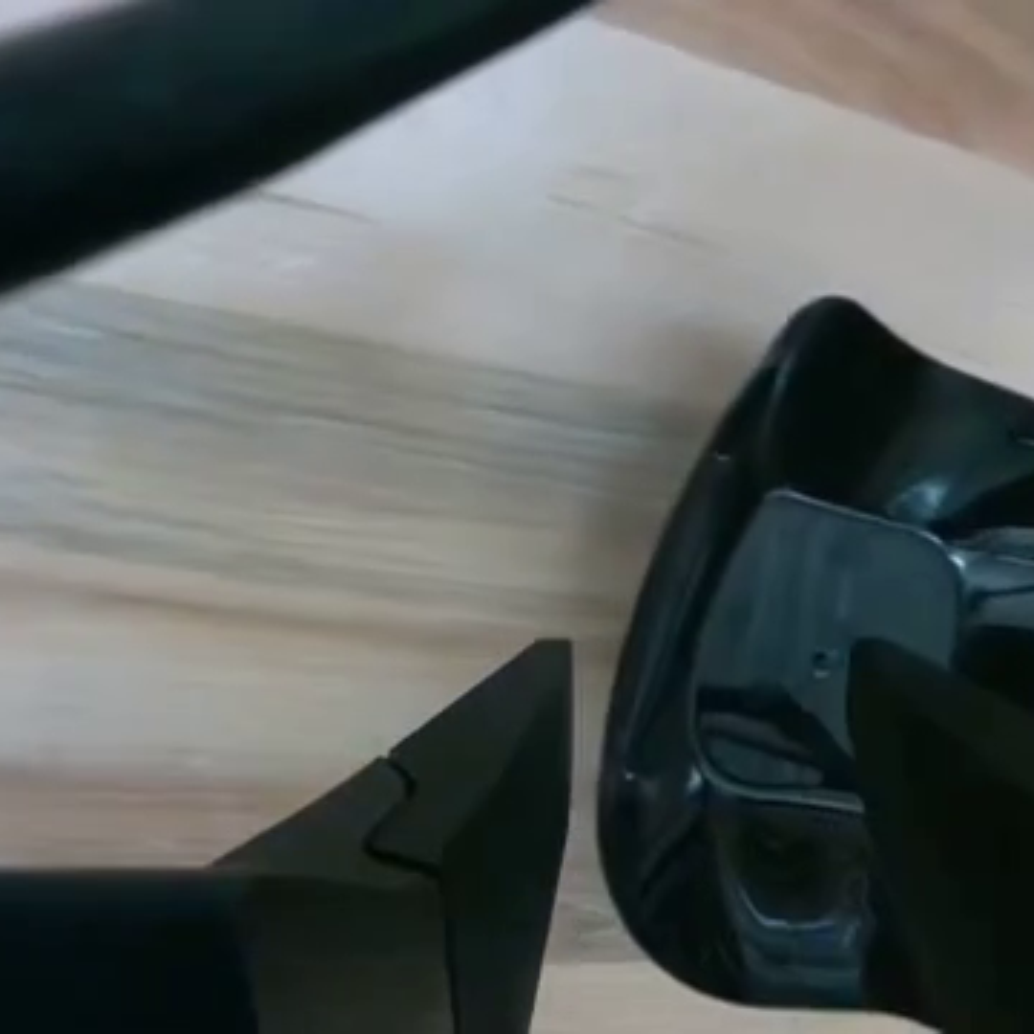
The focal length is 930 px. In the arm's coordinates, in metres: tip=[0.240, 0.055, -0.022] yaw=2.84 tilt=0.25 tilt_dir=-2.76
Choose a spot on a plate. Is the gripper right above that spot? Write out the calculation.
Plate: pixel (969, 547)
Where the gripper would land: (705, 670)
Gap right in the picture ≈ 0.038 m
Gap up in the picture ≈ 0.013 m
Picture right, in the arm's axes = (cos(yaw), sin(yaw)) = (cos(2.84), sin(2.84)) = (-0.955, 0.297)
Picture up, in the arm's axes = (-sin(yaw), cos(yaw)) = (-0.297, -0.955)
Move = gap right * picture right + gap up * picture up = 0.038 * (-0.955, 0.297) + 0.013 * (-0.297, -0.955) = (-0.040, -0.001) m
Goal = tip + move = (0.240, 0.055) + (-0.040, -0.001) = (0.200, 0.054) m
Distance to move = sqrt((-0.040)^2 + (-0.001)^2) = 0.040 m
Lined up (within 0.02 m)? 0.040 >= 0.02, so no
